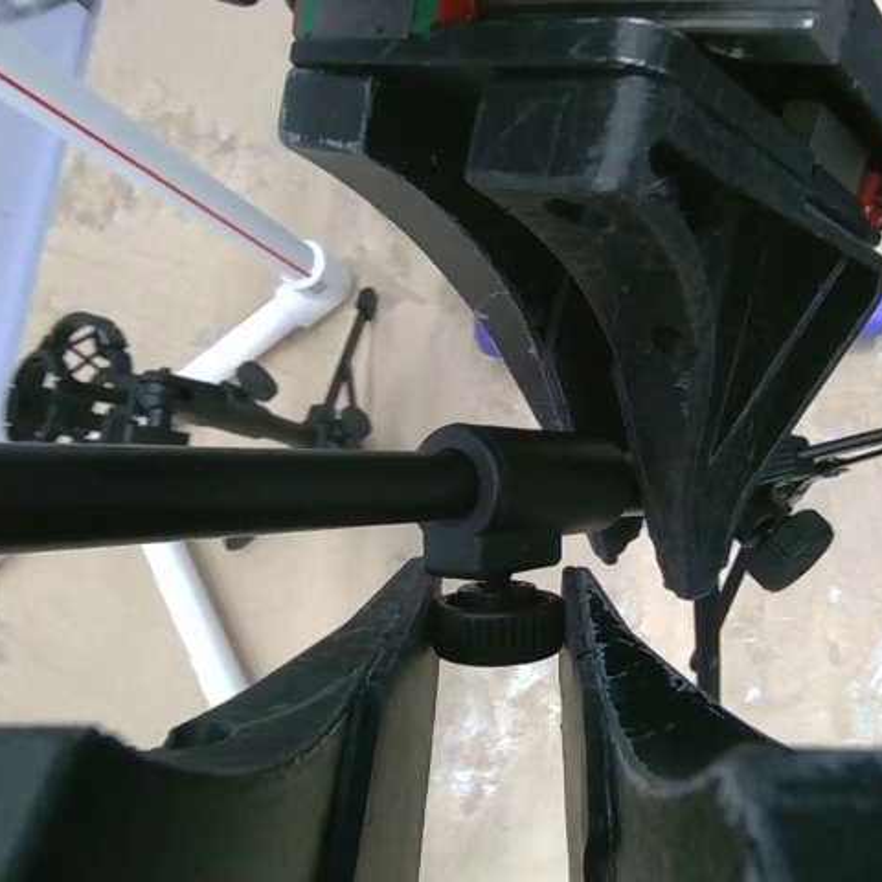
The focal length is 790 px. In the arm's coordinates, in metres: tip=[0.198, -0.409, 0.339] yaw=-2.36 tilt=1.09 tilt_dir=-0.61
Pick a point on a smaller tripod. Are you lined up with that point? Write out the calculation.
Smaller tripod: pixel (81, 403)
Where the gripper would land if lowered straight down: (502, 577)
Gap right in the image ≈ -0.267 m
Gap up in the image ≈ 0.093 m
Image right, in the arm's axes = (cos(yaw), sin(yaw)) = (cos(-2.36), sin(-2.36)) = (-0.710, -0.704)
Image up, in the arm's axes = (-sin(yaw), cos(yaw)) = (0.704, -0.710)
Move = gap right × image right + gap up × image up = -0.267 × (-0.710, -0.704) + 0.093 × (0.704, -0.710) = (0.255, 0.122) m
New position = tip + move = (0.198, -0.409) + (0.255, 0.122) = (0.453, -0.287) m
Distance to move = √(0.255² + 0.122²) = 0.283 m
Lined up (within 0.02 m)? 0.283 ≥ 0.02, so no
